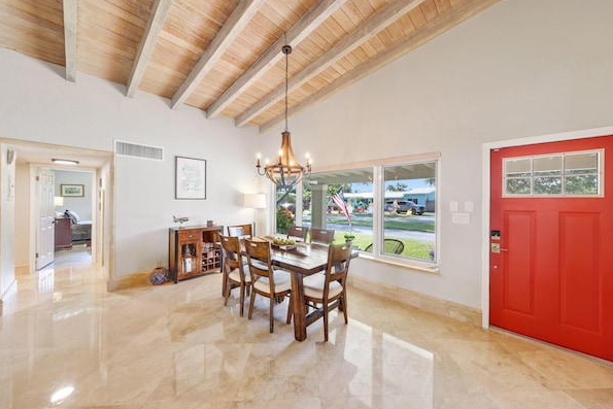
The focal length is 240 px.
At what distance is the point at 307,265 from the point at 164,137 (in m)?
3.50

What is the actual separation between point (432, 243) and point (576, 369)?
1591 millimetres

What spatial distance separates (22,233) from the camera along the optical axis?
4446mm

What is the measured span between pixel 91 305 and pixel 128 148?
89.1 inches

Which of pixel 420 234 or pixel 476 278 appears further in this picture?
pixel 420 234

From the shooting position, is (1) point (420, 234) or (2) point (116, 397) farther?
(1) point (420, 234)

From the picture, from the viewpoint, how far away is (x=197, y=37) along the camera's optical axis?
281 cm

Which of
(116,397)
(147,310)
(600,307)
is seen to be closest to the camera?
(116,397)

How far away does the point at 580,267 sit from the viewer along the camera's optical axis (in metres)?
2.19

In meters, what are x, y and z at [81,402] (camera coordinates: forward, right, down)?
(1.72, -1.55, 1.36)

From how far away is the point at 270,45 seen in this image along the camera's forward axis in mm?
3017

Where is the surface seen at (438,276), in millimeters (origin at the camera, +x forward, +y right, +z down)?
(3000, 1656, 900)

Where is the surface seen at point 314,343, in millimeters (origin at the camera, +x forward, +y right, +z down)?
(2384, 84, 1358)

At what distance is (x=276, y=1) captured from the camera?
7.90ft

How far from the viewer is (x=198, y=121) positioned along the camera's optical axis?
4.55 meters

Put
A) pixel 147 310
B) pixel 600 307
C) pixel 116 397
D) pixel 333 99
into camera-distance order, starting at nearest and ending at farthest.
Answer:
pixel 116 397 < pixel 600 307 < pixel 147 310 < pixel 333 99

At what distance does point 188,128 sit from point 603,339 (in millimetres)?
5929

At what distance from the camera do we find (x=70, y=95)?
332 cm

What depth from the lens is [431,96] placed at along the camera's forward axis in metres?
3.01

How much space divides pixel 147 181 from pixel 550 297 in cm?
547

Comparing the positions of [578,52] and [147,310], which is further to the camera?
[147,310]

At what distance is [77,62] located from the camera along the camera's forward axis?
10.5ft

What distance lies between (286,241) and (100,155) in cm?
308
